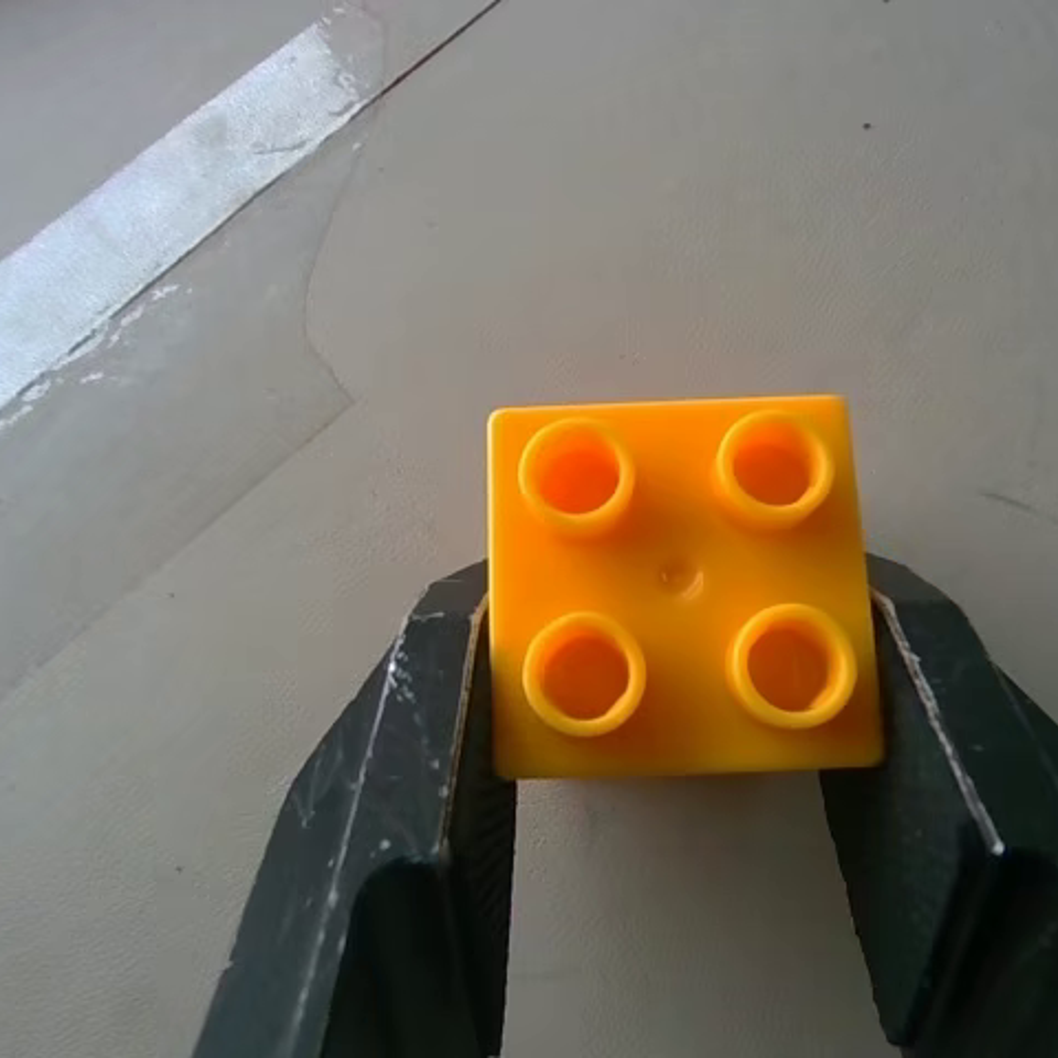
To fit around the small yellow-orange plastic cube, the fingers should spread 0.034 m.
